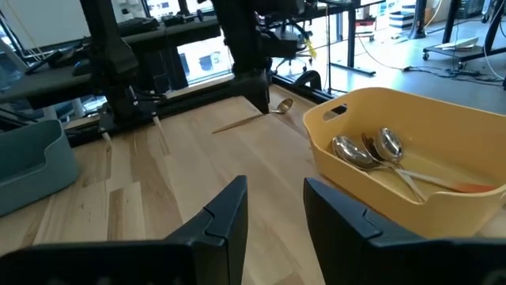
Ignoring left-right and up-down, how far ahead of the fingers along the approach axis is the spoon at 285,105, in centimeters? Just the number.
42.5
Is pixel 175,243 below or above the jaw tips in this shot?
below
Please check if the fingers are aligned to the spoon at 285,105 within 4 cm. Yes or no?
no
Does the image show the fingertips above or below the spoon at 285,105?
below
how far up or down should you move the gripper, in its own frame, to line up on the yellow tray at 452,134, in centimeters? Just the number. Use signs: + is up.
-4.0
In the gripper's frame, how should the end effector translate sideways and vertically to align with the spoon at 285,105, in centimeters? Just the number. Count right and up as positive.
[4.7, -5.8]
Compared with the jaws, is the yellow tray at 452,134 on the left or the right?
right
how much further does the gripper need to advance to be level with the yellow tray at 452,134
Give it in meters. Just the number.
0.185
